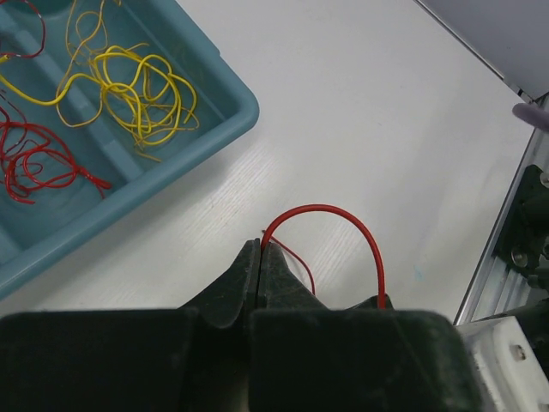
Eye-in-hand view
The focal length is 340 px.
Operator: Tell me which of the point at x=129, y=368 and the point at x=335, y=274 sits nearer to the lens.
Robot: The point at x=129, y=368.
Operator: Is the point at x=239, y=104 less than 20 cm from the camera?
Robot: No.
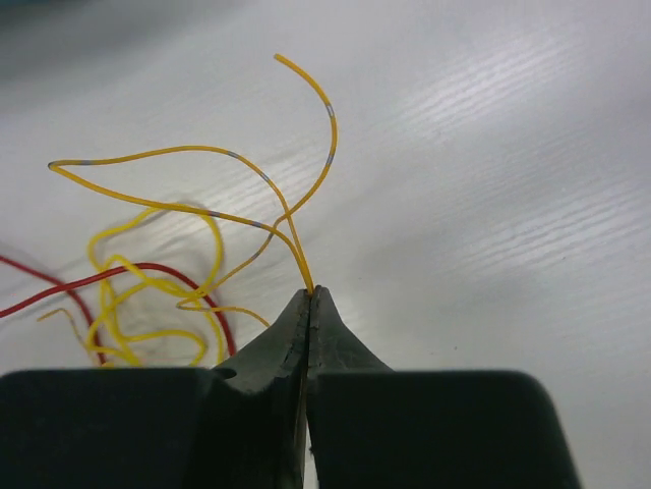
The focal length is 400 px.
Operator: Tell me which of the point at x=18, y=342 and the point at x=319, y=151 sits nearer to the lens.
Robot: The point at x=319, y=151.
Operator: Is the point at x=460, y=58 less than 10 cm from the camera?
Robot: No.
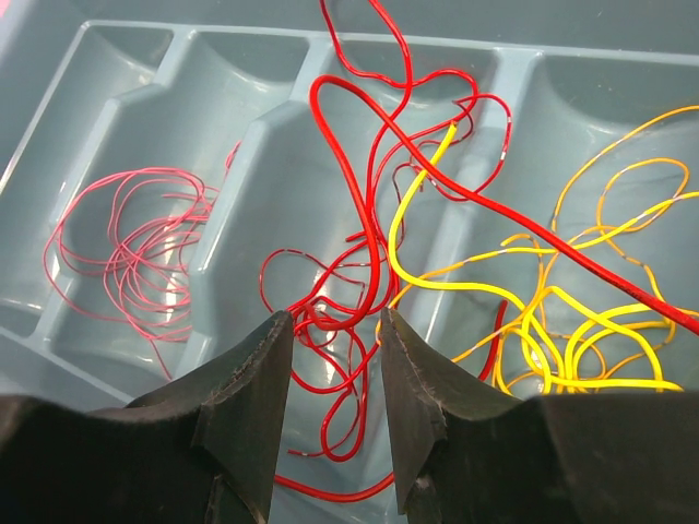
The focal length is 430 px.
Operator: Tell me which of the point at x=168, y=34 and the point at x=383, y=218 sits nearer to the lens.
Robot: The point at x=383, y=218.
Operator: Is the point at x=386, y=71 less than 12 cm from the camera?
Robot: No.
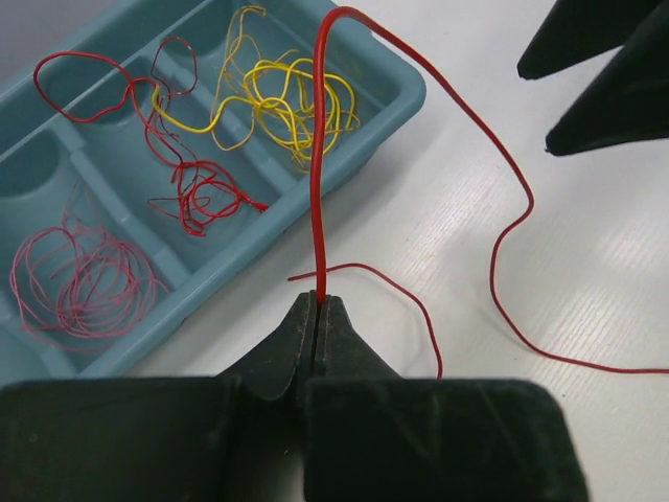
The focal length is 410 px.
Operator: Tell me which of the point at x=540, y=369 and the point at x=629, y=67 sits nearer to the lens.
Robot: The point at x=629, y=67.
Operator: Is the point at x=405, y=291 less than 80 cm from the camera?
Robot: Yes.
